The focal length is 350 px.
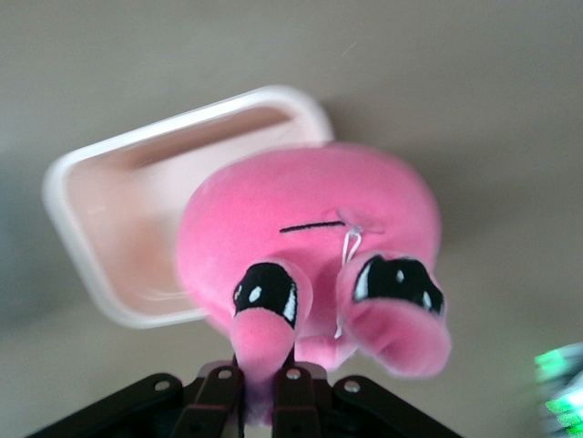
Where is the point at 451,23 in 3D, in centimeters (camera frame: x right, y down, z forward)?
(19.7, -24.6, 43.6)

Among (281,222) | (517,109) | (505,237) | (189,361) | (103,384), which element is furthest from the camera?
(103,384)

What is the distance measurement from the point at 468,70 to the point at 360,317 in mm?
415

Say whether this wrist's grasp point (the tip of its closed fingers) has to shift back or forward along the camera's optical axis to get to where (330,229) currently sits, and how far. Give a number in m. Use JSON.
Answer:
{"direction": "forward", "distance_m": 0.048}

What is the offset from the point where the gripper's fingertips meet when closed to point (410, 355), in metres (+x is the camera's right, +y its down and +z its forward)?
(0.066, 0.004, 0.003)

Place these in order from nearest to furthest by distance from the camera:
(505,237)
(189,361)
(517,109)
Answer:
(517,109), (505,237), (189,361)

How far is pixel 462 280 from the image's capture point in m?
0.55

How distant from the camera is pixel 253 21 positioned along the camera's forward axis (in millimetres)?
460

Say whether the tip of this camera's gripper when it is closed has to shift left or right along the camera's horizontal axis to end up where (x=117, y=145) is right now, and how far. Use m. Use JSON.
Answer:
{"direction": "left", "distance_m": 0.210}

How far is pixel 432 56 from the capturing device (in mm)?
450

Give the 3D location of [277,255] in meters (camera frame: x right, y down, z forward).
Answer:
(-0.010, 0.021, 0.209)

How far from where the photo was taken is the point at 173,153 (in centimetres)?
51.3

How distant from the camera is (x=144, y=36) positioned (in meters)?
0.48

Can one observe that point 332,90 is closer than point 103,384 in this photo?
Yes

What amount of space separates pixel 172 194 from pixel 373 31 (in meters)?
0.36

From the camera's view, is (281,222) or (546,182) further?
(546,182)

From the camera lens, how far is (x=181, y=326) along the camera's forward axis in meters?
0.59

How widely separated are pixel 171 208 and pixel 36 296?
341mm

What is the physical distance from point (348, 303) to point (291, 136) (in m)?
0.35

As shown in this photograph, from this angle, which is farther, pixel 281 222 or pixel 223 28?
pixel 223 28

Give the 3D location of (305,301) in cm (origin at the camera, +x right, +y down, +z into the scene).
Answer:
(0.5, 3.6, 15.6)

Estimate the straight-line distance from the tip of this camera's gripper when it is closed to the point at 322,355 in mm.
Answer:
50

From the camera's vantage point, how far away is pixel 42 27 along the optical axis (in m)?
0.49

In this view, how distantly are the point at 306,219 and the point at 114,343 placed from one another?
0.59 m

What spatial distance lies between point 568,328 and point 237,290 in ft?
2.06

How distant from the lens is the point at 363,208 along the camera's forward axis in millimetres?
222

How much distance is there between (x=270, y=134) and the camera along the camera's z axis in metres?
0.49
